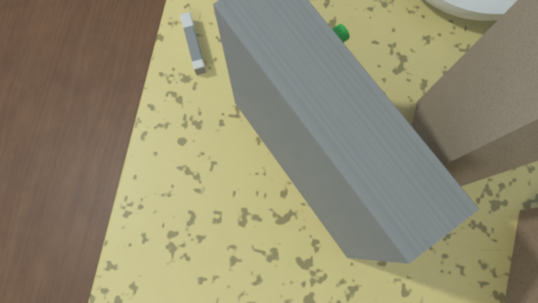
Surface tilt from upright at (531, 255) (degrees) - 0°
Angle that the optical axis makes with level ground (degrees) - 76°
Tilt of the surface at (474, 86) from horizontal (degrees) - 90°
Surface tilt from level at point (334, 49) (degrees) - 0°
